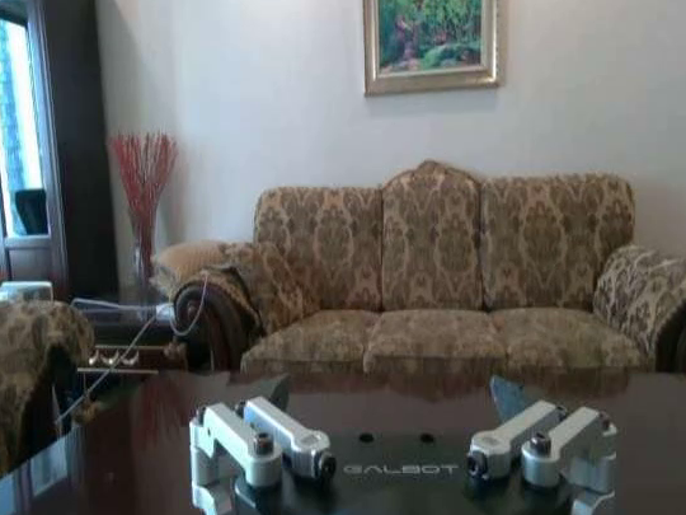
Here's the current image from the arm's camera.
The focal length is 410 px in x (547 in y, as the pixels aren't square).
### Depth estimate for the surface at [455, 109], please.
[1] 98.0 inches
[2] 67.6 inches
1

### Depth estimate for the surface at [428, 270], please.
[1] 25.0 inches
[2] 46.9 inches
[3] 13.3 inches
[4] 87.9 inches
4

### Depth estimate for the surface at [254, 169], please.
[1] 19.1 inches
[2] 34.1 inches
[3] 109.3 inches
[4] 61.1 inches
3

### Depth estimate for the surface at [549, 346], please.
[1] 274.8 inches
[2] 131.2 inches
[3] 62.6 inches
3

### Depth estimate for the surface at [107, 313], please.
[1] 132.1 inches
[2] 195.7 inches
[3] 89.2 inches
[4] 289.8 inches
3

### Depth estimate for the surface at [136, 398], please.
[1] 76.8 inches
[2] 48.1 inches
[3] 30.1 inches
2

